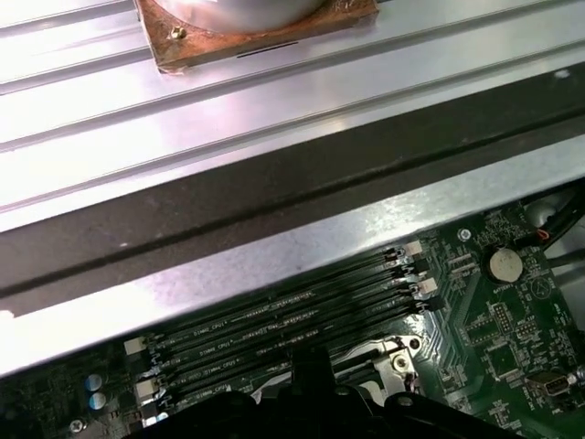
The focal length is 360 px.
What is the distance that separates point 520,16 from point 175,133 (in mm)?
265

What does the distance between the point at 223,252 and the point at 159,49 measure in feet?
0.748

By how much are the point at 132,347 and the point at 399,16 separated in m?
0.273

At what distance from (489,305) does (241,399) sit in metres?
0.165

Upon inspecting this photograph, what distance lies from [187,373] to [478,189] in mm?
172

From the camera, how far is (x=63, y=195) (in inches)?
8.47

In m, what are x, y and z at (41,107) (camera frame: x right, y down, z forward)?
(-0.158, -0.074, 0.228)

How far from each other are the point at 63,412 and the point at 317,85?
0.780ft

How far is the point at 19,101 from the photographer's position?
227mm

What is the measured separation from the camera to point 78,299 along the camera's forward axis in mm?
49

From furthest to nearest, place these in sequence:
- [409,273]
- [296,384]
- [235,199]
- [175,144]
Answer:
[175,144]
[409,273]
[296,384]
[235,199]

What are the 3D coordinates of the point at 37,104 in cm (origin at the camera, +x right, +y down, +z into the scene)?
(-16.1, -7.5, 22.8)

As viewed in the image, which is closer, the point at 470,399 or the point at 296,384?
the point at 296,384

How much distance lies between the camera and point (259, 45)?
0.244 meters

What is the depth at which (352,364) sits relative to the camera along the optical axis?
0.189 m

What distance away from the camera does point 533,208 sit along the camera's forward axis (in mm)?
236

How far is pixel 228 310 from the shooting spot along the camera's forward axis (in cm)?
19.1

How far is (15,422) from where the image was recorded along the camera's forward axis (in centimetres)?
17.3

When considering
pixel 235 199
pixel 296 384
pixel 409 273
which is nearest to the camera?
pixel 235 199

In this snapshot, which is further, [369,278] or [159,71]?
[159,71]

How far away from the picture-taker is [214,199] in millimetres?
51

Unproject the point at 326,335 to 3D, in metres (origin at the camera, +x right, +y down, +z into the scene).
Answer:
(0.019, 0.060, 0.194)

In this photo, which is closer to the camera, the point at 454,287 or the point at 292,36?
the point at 454,287
